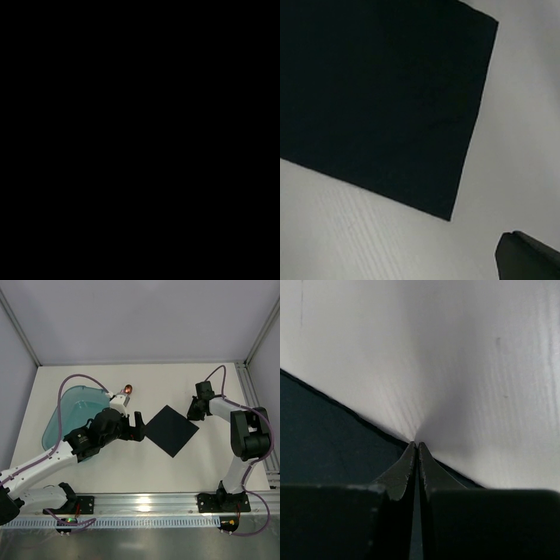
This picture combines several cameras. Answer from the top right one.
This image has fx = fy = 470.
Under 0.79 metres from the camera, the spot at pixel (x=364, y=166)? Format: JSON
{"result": true}
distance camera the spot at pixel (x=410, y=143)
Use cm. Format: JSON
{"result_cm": 39.2}
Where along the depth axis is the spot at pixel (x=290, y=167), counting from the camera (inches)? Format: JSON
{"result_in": 13.4}
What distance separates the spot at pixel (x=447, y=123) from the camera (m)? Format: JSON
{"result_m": 0.414}
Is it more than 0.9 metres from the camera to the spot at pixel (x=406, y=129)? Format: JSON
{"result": false}
